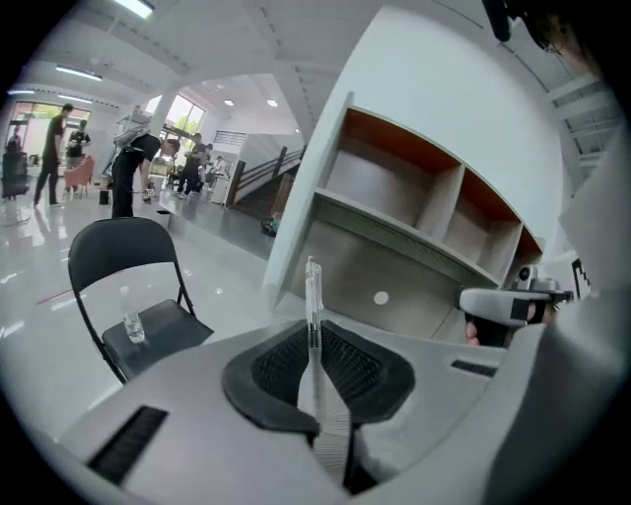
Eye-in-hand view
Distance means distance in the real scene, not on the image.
how far away is pixel (232, 300) from pixel (268, 129)
Close to 15.6ft.
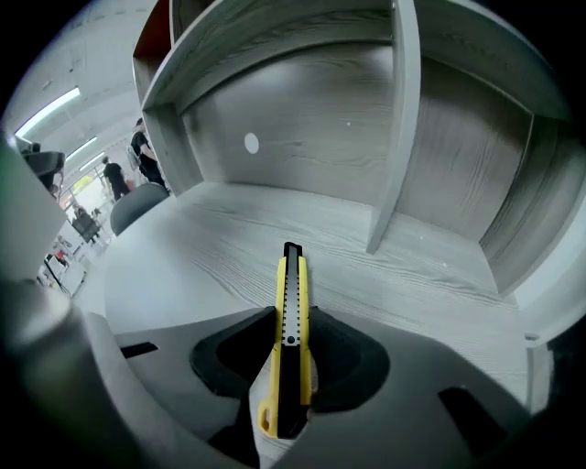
how far away is pixel (311, 173) from pixel (287, 179)
Close to 0.2ft.
